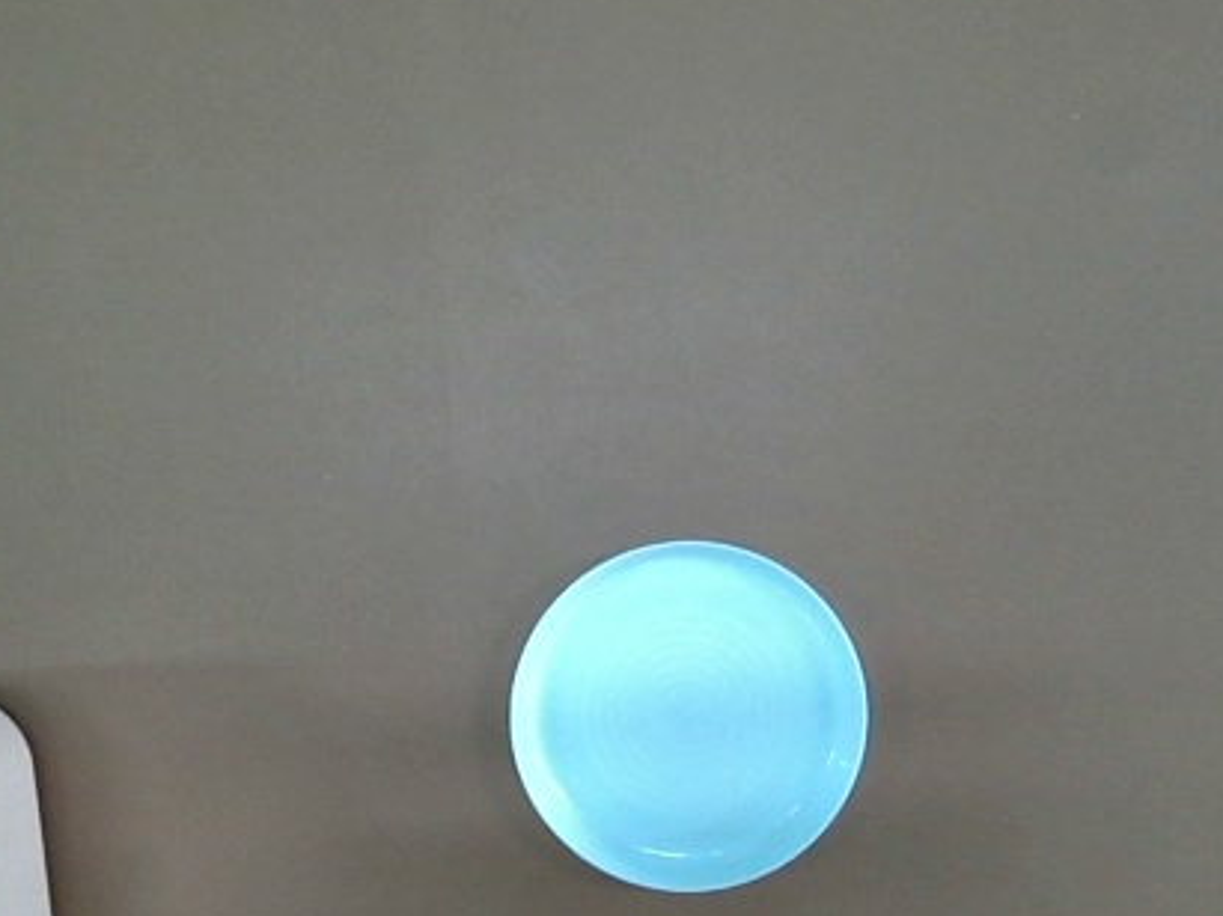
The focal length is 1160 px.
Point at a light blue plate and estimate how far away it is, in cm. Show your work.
Pixel: (688, 715)
Opposite edges: (513, 716), (867, 716)
Apparent size = 867 − 513 = 354 px
Real size ≈ 18.4 cm
Depth = focal length × real size / apparent size = 1160 × 18.4 / 354 = 60.3 cm
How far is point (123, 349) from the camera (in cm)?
60.5
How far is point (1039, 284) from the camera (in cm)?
59.0
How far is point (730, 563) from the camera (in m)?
0.59
